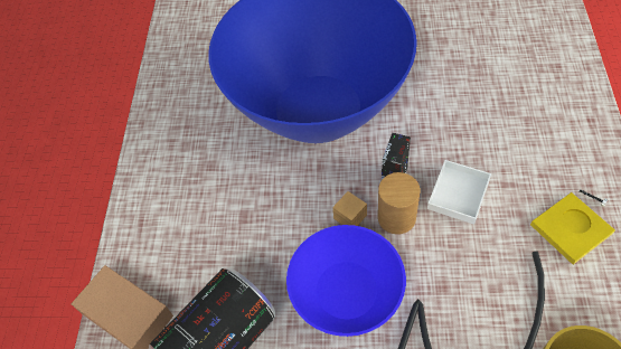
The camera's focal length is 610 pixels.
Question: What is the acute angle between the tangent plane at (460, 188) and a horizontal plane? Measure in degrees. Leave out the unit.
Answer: 0

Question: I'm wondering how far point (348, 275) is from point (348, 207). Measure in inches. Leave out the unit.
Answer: 3

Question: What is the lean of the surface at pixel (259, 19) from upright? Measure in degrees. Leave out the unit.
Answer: 24

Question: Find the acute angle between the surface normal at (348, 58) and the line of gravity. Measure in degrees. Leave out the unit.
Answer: 57

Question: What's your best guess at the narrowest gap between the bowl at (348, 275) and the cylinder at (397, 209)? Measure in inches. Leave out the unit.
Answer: 1

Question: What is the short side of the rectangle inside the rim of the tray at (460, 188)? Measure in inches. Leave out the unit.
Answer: 2

